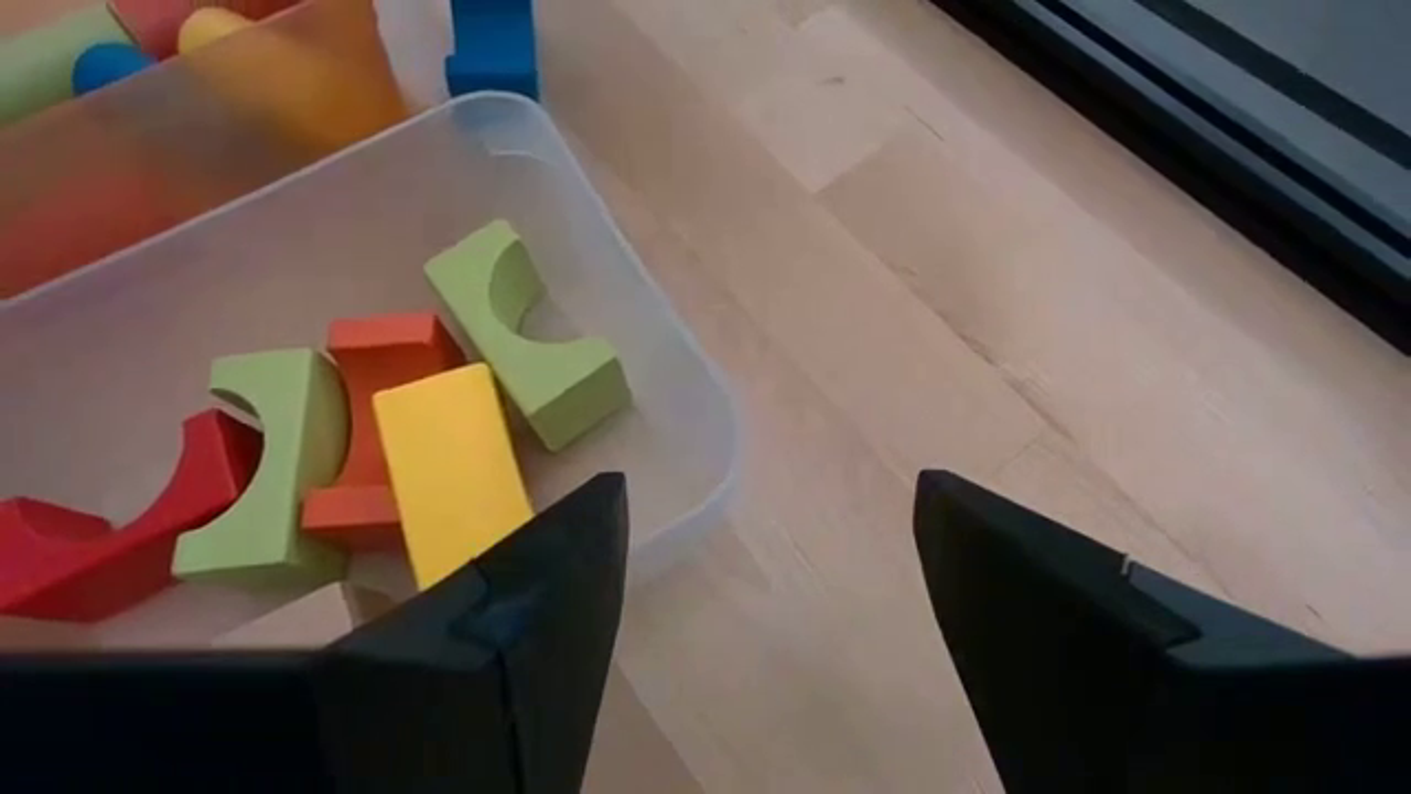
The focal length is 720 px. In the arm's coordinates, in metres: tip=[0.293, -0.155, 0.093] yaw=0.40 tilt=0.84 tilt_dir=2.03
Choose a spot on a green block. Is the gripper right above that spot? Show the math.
Green block: pixel (561, 376)
Spot straight below the gripper: (772, 631)
Offset right in the picture ≈ -0.056 m
Offset up in the picture ≈ 0.062 m
Picture right, in the arm's axes = (cos(yaw), sin(yaw)) = (cos(0.40), sin(0.40)) = (0.921, 0.389)
Picture up, in the arm's axes = (-sin(yaw), cos(yaw)) = (-0.389, 0.921)
Move = offset right × picture right + offset up × picture up = -0.056 × (0.921, 0.389) + 0.062 × (-0.389, 0.921) = (-0.076, 0.035) m
Target = tip + move = (0.293, -0.155) + (-0.076, 0.035) = (0.217, -0.120) m
Length of the move = √((-0.076)² + 0.035²) = 0.084 m
Lined up (within 0.02 m)? 0.084 ≥ 0.02, so no
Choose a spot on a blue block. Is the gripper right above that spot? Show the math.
Blue block: pixel (492, 65)
Spot straight below the gripper: (772, 631)
Offset right in the picture ≈ -0.093 m
Offset up in the picture ≈ 0.186 m
Picture right, in the arm's axes = (cos(yaw), sin(yaw)) = (cos(0.40), sin(0.40)) = (0.921, 0.389)
Picture up, in the arm's axes = (-sin(yaw), cos(yaw)) = (-0.389, 0.921)
Move = offset right × picture right + offset up × picture up = -0.093 × (0.921, 0.389) + 0.186 × (-0.389, 0.921) = (-0.158, 0.135) m
Target = tip + move = (0.293, -0.155) + (-0.158, 0.135) = (0.135, -0.020) m
Length of the move = √((-0.158)² + 0.135²) = 0.208 m
Lined up (within 0.02 m)? 0.208 ≥ 0.02, so no
